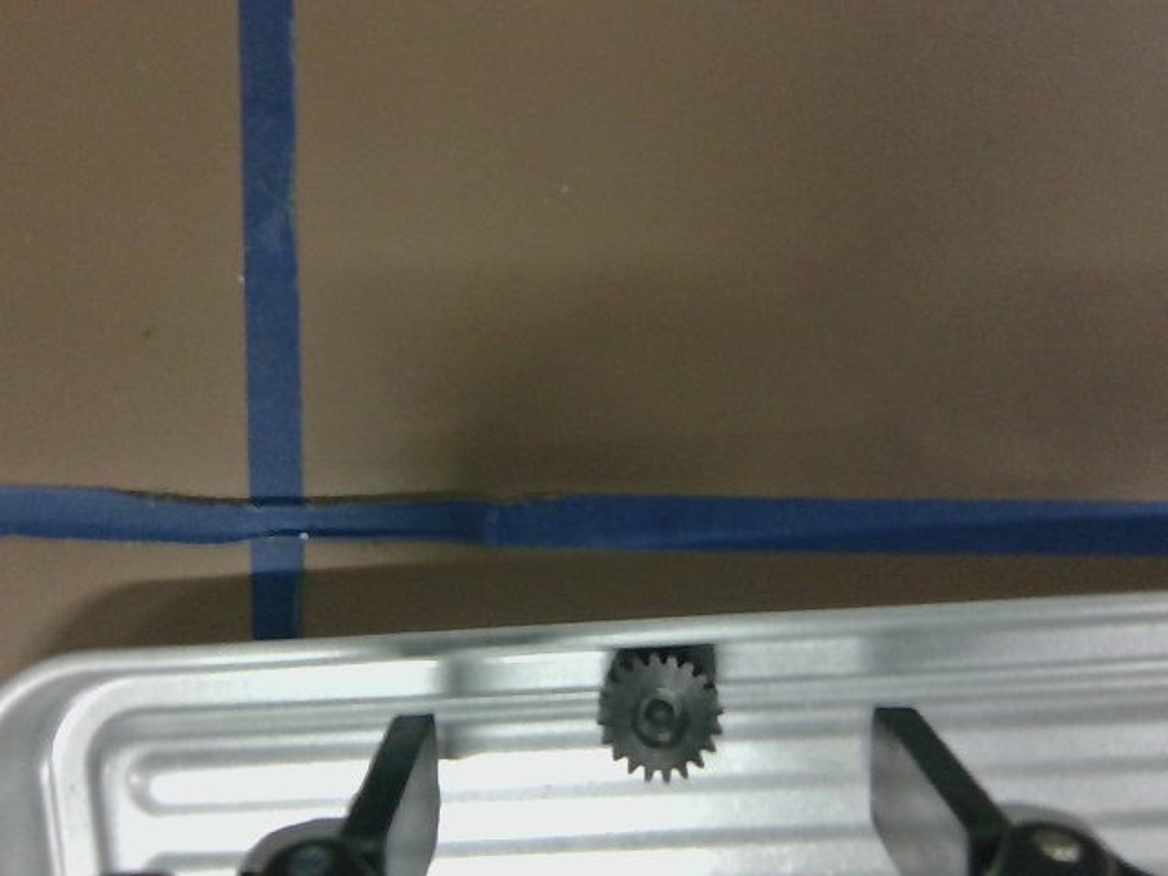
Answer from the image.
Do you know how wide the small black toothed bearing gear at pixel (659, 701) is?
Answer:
Approx. 2.0 cm
